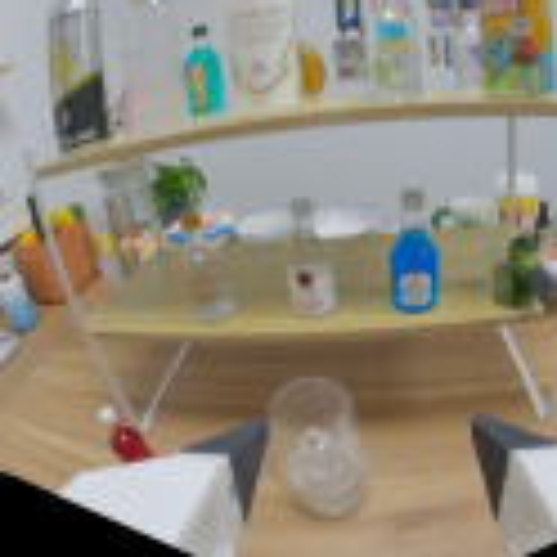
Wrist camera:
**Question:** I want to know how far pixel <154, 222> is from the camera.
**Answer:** It's roughly 0.528 metres from the lens.

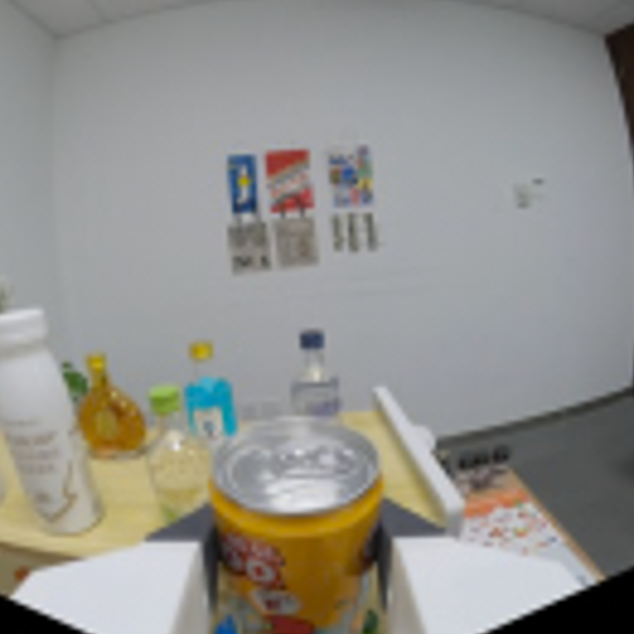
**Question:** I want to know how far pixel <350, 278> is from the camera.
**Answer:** It's roughly 2.056 metres from the lens.

